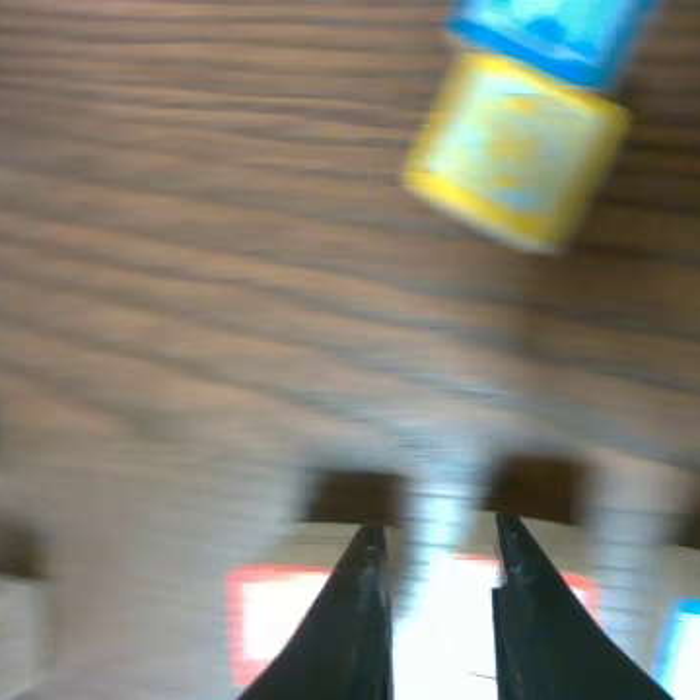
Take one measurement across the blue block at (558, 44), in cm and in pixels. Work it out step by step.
Real size: about 3.3 cm
Edge pixels: (465, 44), (634, 44)
Apparent size = 634 - 465 = 169 px
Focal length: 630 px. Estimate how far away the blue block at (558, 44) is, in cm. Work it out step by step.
Depth = focal length * real size / apparent size = 630 * 3.3 / 169 = 12.3 cm
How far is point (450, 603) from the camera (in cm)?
13.2
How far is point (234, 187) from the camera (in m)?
0.17
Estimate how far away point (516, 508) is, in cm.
15.9
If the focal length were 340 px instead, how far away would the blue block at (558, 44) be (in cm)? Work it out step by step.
Depth = focal length * real size / apparent size = 340 * 3.3 / 169 = 6.6 cm
